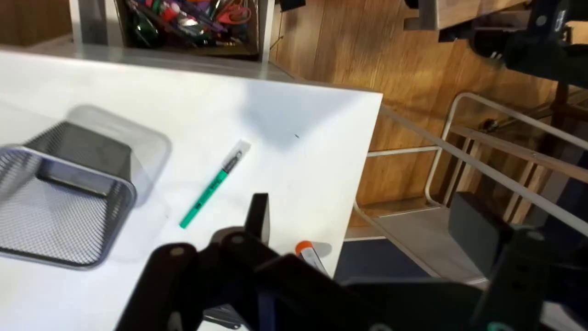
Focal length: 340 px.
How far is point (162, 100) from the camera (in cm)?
35.1
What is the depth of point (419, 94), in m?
1.31
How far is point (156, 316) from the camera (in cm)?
8.3
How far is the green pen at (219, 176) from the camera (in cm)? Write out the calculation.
True span ≈ 13.2 cm
Endpoints: (182, 227), (246, 142)
Span in the image = √((246 − 182)² + (227 − 142)²) = 106 px
Distance from the camera = focal length × true span / span in the image = 340 × 13.2 / 106 = 42.3 cm
